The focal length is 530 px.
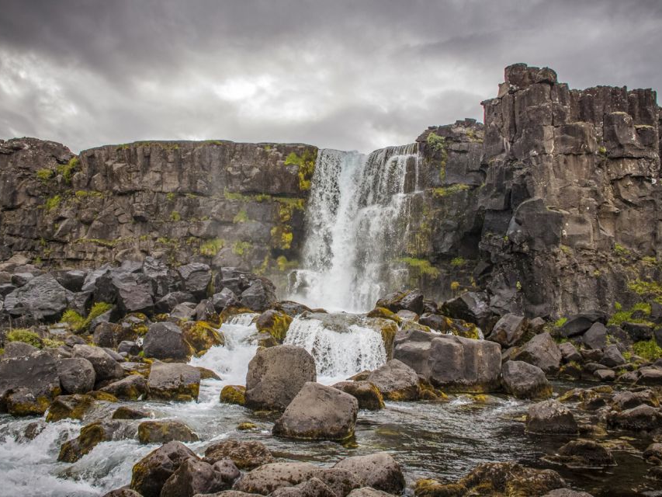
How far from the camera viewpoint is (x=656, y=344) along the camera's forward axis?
24.7m

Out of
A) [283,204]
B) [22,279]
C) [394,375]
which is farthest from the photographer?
[283,204]

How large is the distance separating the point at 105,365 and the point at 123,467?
6487mm

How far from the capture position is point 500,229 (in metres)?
31.8

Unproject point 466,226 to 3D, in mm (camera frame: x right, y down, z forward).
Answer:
(9138, -1498, 36163)

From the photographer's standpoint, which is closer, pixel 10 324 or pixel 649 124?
pixel 10 324

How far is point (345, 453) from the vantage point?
9809mm

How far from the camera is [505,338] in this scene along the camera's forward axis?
78.3 ft

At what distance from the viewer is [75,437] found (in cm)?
968

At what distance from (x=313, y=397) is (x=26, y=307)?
1716cm

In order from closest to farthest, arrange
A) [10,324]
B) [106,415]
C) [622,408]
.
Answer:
1. [106,415]
2. [622,408]
3. [10,324]

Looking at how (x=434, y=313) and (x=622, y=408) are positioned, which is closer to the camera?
(x=622, y=408)

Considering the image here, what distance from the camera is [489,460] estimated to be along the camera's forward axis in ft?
31.7

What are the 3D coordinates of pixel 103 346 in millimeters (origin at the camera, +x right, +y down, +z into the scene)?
(-8663, 3739, 20146)

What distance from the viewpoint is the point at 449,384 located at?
17431mm

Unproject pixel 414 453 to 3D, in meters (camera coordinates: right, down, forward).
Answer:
(1.59, 3.92, 10.20)

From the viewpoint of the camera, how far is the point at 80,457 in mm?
9050

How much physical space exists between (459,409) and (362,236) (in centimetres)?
2529

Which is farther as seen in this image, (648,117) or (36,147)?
(36,147)

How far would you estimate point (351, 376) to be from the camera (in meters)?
18.9

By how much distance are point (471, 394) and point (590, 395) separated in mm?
3436

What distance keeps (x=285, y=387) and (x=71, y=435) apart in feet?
16.8

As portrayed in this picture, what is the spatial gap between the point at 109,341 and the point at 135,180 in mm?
27839
